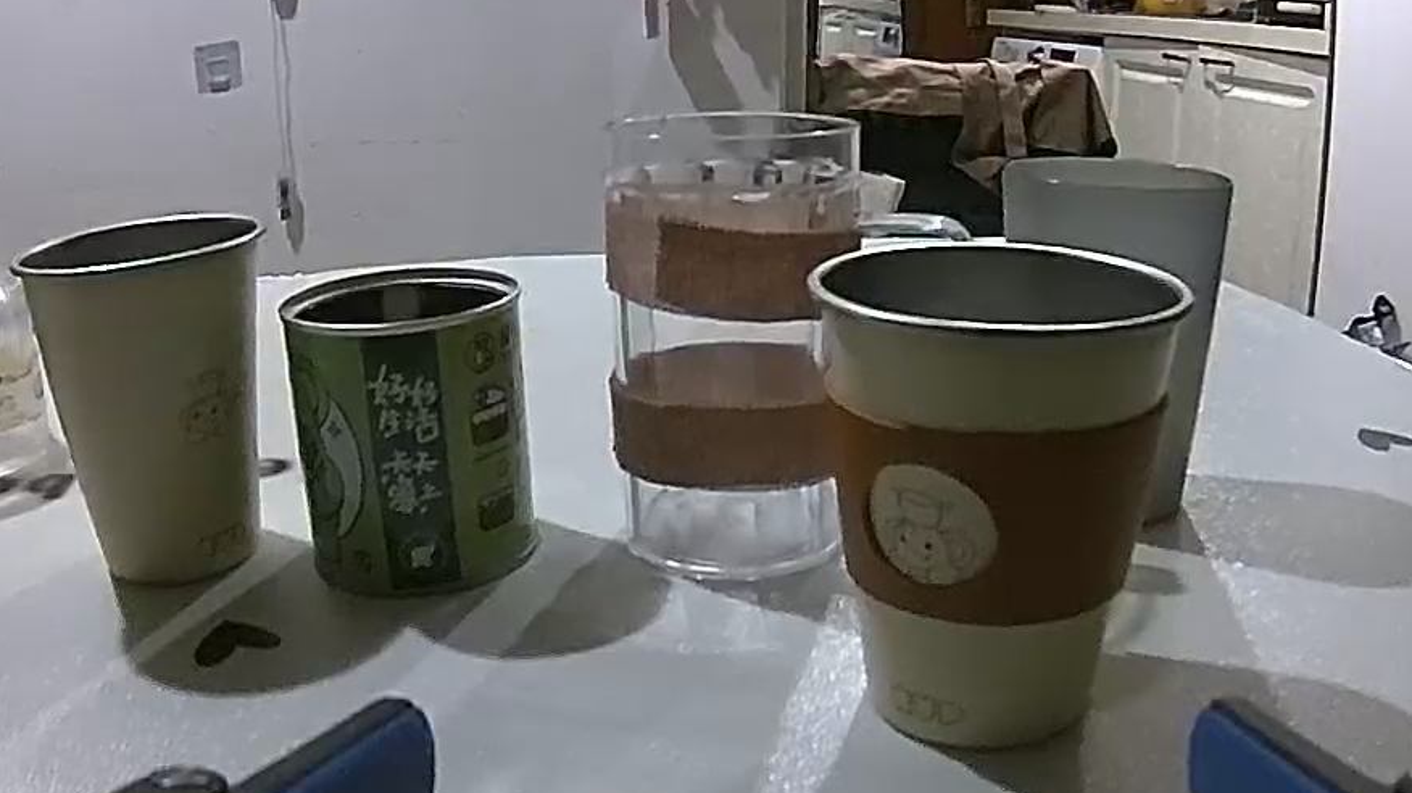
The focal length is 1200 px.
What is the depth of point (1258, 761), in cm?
10.8
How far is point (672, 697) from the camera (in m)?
0.285
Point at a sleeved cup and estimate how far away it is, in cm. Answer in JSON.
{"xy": [1000, 489], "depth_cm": 23.1}
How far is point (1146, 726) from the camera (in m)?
0.270
